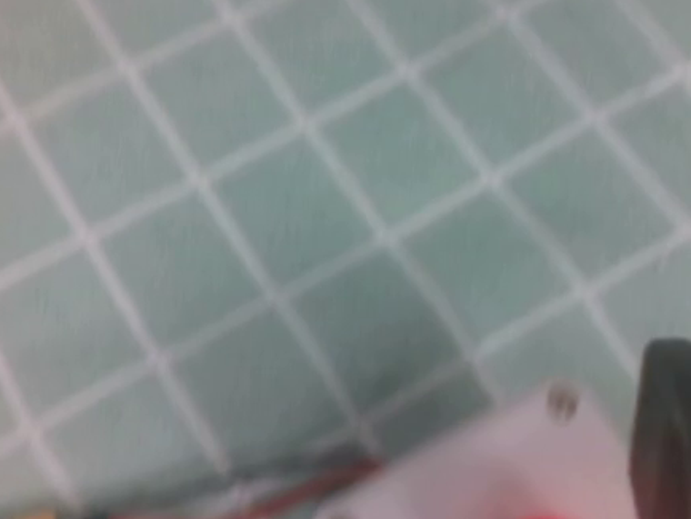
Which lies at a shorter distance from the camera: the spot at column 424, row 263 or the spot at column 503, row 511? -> spot at column 503, row 511
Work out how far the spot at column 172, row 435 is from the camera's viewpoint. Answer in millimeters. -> 278
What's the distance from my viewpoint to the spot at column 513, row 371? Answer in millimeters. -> 287
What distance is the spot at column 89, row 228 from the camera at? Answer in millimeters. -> 299
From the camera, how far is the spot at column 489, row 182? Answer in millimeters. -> 308
